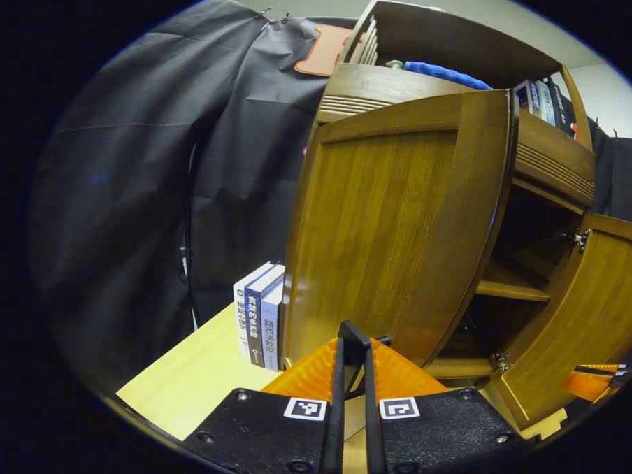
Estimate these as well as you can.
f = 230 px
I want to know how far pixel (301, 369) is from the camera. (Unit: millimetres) 96 mm
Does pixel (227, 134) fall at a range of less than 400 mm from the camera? no
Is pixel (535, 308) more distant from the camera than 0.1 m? yes
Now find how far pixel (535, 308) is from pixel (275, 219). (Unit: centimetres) 78.0 cm
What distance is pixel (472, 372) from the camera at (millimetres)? 348 mm
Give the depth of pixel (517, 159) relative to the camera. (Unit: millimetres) 210 mm
